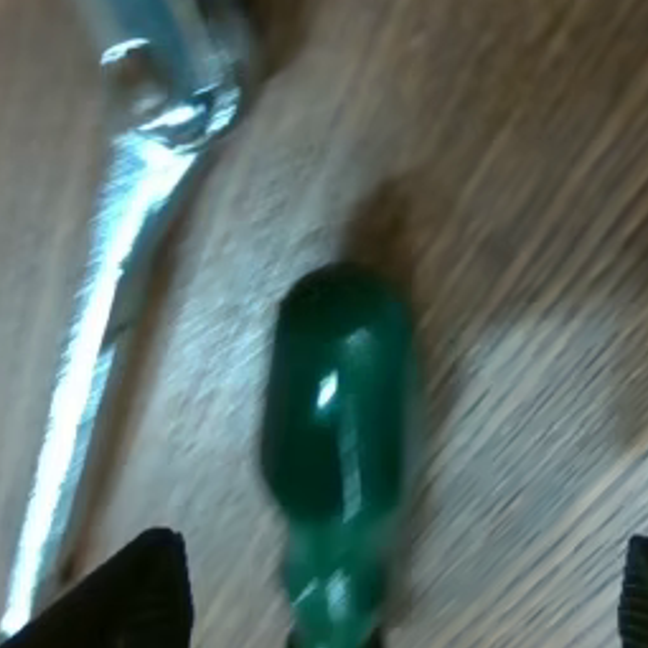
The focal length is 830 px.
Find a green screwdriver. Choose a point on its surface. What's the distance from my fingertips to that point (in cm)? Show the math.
Where the fingertips would meet: pixel (402, 571), depth ≈ 9.5 cm
Green screwdriver: pixel (341, 390), depth ≈ 9.3 cm
Forward = object depth - fingertip depth = 9.3 - 9.5 = -0.2 cm
Right of the fingertips ≈ -0.7 cm
Down from the fingertips ≈ -2.1 cm
Total distance = √(forward² + right² + down²) = √((-0.2)² + (-0.7)² + (-2.1)²) = 2.2 cm
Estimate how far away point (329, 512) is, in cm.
10.0
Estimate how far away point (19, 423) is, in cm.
13.7
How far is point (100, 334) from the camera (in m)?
0.119
